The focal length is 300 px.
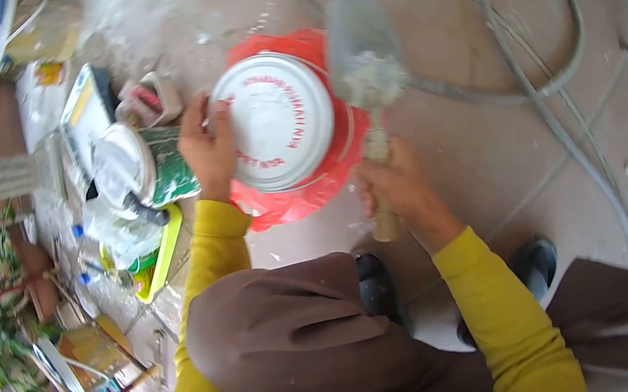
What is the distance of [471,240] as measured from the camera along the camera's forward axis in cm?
28.6

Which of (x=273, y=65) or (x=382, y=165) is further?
(x=273, y=65)

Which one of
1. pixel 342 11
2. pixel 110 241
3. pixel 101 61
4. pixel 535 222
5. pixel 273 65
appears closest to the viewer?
pixel 342 11

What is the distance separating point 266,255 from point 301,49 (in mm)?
430

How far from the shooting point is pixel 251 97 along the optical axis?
1.208 ft

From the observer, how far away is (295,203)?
44.6cm

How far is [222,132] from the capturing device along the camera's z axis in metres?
0.367

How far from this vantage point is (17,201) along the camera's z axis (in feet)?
3.254

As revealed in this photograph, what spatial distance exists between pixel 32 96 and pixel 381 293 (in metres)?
1.666

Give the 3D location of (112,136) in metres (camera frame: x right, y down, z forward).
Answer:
(-0.379, -0.115, 0.464)

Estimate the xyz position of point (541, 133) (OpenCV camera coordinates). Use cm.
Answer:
(42.4, -10.7, 41.6)

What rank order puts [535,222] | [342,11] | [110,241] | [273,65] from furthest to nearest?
[110,241]
[535,222]
[273,65]
[342,11]

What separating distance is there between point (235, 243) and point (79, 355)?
102.8 centimetres

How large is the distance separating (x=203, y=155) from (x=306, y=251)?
1.195ft

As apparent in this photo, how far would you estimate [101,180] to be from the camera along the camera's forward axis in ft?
1.598

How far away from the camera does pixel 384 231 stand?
342 mm

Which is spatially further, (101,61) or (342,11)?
(101,61)

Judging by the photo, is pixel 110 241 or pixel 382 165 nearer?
pixel 382 165

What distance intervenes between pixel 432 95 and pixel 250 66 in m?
0.308

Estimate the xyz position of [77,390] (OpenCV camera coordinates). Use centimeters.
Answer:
(-84.8, 76.2, 66.5)

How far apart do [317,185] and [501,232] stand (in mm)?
364

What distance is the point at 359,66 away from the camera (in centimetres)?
32.1

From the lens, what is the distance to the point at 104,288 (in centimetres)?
95.9
